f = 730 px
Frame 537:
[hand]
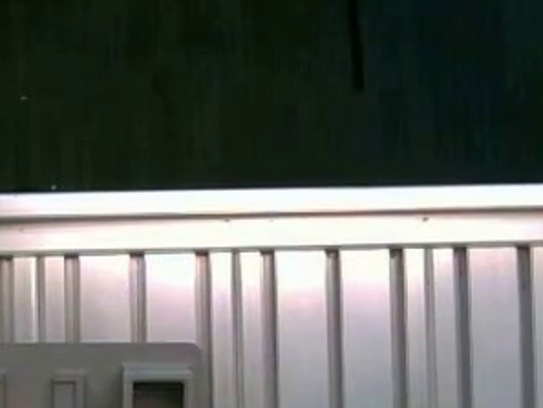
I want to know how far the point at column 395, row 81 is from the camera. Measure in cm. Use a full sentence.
Relative to the camera, the point at column 395, row 81 sits at a depth of 136 centimeters.
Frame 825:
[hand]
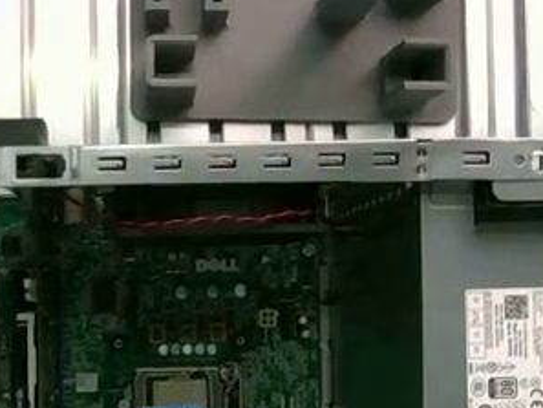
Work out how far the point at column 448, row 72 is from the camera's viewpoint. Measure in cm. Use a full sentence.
Along the camera's viewing axis, the point at column 448, row 72 is 46 centimeters out.
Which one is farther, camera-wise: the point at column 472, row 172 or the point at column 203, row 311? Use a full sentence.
Of the point at column 472, row 172 and the point at column 203, row 311, the more distant from the viewpoint is the point at column 203, row 311.
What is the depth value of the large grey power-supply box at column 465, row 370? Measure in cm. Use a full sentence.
The range from the camera to the large grey power-supply box at column 465, row 370 is 32 centimeters.
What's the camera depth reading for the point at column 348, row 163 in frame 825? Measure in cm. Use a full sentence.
The point at column 348, row 163 in frame 825 sits 30 centimeters from the camera.
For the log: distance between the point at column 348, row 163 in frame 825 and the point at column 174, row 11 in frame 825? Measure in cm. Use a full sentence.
Measured point to point, the point at column 348, row 163 in frame 825 and the point at column 174, row 11 in frame 825 are 21 centimeters apart.
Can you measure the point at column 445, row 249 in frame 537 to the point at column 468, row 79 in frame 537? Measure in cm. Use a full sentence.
Going straight from the point at column 445, row 249 in frame 537 to the point at column 468, row 79 in frame 537 covers 98 centimeters.
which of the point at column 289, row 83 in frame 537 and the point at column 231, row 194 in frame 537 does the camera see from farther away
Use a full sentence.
In terms of distance to the camera, between the point at column 289, row 83 in frame 537 and the point at column 231, row 194 in frame 537 the larger belongs to the point at column 289, row 83 in frame 537.
